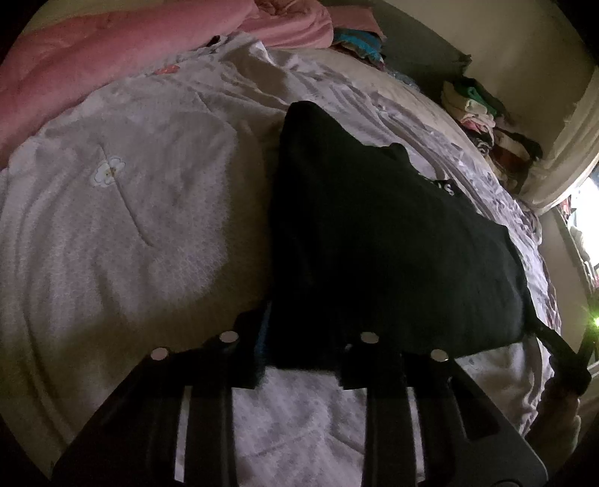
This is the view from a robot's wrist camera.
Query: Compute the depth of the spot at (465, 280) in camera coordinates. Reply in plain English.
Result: The range from the camera to the spot at (465, 280) is 16.3 centimeters.
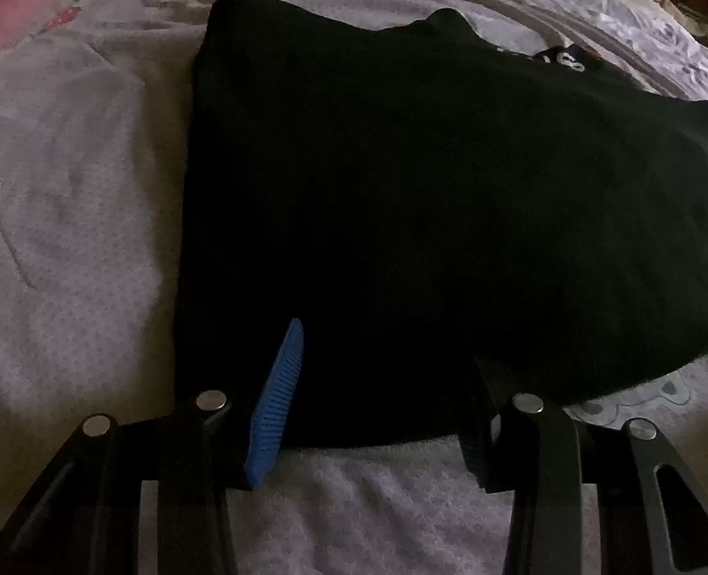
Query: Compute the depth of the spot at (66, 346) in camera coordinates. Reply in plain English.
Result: The range from the camera to the spot at (66, 346) is 11.5 centimeters.
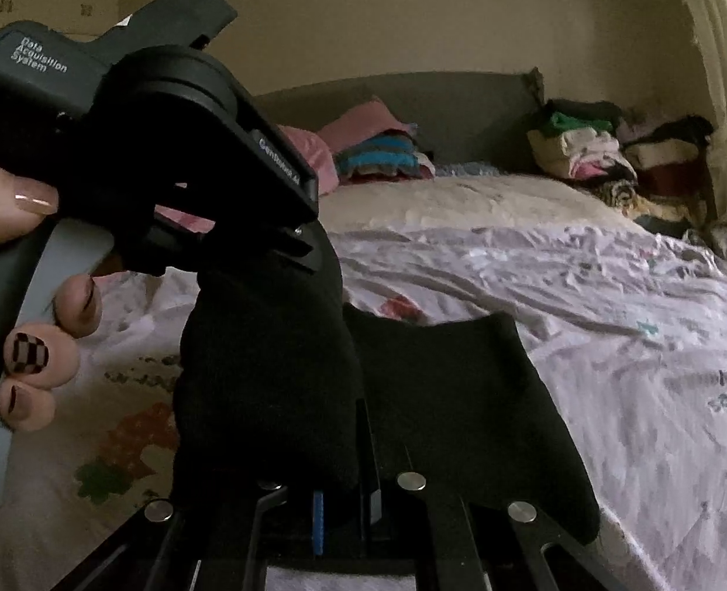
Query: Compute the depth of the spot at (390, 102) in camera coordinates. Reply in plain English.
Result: The range from the camera to the spot at (390, 102) is 179.0 centimeters.
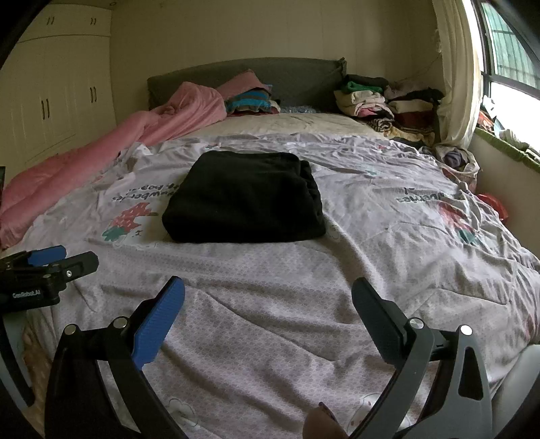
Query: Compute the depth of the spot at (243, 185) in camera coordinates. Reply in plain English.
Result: The range from the camera to the spot at (243, 185) is 25.0 centimeters.
